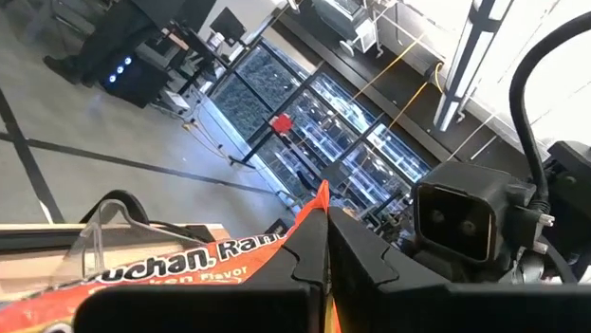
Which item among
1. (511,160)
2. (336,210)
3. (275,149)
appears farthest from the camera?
(275,149)

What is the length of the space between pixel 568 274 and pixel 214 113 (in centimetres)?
529.3

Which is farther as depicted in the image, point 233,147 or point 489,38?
point 233,147

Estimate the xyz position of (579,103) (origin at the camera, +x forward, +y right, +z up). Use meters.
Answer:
(2.778, 2.635, 0.581)

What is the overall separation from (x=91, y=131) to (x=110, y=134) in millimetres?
206

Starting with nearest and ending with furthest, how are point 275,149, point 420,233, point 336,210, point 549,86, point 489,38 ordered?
point 336,210, point 420,233, point 489,38, point 549,86, point 275,149

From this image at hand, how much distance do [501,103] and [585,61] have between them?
3.726 ft

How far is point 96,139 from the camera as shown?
2354 mm

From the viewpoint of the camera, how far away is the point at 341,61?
4.781 meters

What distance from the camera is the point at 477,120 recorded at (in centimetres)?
409.6

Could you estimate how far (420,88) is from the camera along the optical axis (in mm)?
4390

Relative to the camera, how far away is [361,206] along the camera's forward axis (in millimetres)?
4296

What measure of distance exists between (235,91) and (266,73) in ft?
1.941

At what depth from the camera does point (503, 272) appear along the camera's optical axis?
0.173 m

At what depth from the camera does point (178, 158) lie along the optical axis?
325.0 centimetres

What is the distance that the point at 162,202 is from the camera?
2391mm

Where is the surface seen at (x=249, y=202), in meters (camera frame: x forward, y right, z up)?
(3.812, -0.560, -0.446)

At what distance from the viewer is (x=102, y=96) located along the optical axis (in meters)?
3.021

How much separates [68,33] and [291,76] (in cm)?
288.0

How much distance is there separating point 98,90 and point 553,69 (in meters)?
4.294

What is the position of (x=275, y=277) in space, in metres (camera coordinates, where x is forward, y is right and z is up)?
(0.060, -0.004, -0.022)

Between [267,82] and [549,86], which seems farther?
[267,82]

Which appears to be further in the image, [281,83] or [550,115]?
[281,83]
